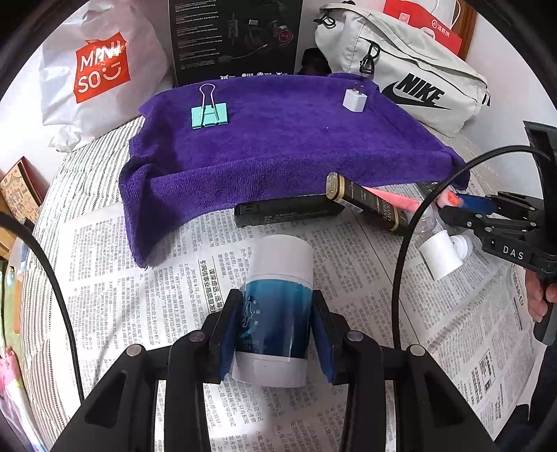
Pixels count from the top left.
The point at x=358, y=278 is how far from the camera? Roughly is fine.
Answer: About 14 cm
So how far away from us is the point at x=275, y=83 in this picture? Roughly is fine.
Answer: About 25 cm
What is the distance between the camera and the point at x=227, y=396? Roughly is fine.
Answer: About 9 cm
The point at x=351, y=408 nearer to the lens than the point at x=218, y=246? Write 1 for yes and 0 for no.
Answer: 1
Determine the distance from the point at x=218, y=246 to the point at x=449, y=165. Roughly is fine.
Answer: About 27 cm
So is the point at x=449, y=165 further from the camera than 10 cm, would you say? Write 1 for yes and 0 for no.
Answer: 1
